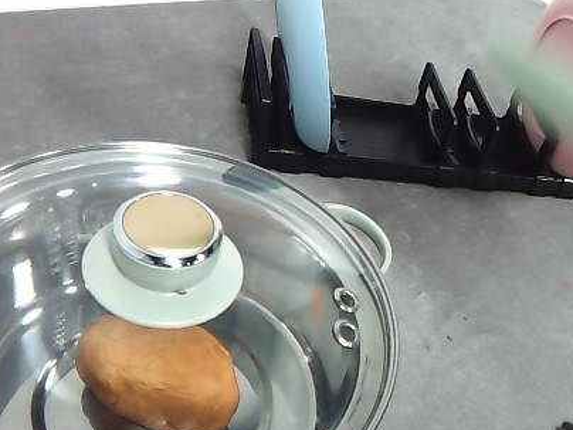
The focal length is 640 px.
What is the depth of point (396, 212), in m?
0.644
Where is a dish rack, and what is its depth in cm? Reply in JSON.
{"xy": [429, 141], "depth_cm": 70.7}
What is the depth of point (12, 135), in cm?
56.7
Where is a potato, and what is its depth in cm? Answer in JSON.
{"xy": [168, 381], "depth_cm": 34.2}
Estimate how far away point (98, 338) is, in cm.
35.1
